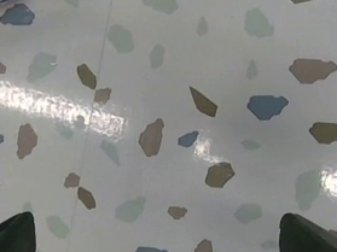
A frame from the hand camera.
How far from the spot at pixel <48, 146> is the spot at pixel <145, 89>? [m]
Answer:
It comes to 0.064 metres.
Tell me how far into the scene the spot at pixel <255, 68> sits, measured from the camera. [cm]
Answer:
Somewhere near 22.9 centimetres.
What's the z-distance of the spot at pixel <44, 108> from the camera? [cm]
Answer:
Roughly 25.6 centimetres.
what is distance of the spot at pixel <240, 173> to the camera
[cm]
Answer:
The depth is 24.0 centimetres.
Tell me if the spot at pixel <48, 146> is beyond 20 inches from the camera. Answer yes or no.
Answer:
No
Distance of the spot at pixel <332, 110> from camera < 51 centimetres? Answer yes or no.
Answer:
Yes
